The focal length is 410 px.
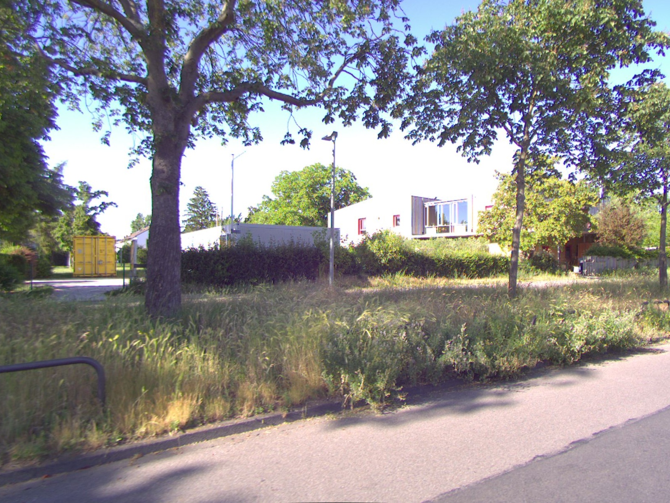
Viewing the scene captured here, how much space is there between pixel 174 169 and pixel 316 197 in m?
56.5

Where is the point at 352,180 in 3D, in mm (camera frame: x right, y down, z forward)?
(2755, -10635, 63958)

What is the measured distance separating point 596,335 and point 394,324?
381 centimetres

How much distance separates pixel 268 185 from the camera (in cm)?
6449

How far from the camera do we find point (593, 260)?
30.1 m

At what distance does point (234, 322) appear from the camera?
20.4ft

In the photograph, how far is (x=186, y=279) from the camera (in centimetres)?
1493

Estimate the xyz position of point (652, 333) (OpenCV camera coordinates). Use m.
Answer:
(6.55, 1.63, 8.43)

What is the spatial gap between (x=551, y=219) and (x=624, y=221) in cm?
1211

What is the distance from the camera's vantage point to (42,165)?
14.4m

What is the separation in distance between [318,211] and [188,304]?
61983 millimetres

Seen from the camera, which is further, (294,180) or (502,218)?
(294,180)

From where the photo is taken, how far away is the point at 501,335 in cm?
642

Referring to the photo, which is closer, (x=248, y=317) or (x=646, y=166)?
(x=248, y=317)

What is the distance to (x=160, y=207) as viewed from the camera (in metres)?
6.21

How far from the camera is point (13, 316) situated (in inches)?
219

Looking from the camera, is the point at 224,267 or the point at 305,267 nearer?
the point at 224,267

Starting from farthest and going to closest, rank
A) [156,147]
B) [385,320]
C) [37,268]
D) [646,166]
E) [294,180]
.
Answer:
[294,180]
[37,268]
[646,166]
[156,147]
[385,320]

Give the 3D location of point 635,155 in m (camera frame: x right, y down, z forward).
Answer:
(10.33, -3.16, 14.09)

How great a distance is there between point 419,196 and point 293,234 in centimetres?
2687

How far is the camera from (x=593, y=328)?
6693mm

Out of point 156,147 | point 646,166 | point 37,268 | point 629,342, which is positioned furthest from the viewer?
point 37,268

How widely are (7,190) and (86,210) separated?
4052cm
